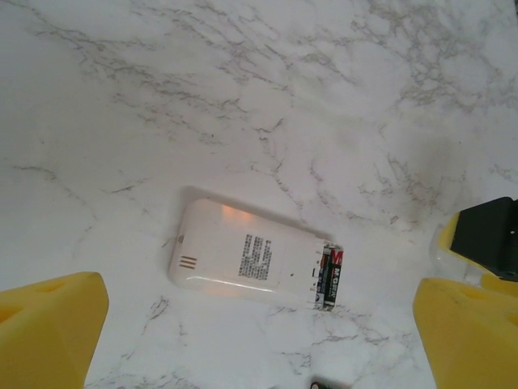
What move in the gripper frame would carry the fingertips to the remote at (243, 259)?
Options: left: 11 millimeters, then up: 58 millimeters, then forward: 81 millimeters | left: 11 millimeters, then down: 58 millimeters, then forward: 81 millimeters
left: 11 millimeters, then down: 58 millimeters, then forward: 81 millimeters
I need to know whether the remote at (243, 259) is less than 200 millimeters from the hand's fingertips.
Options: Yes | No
Yes
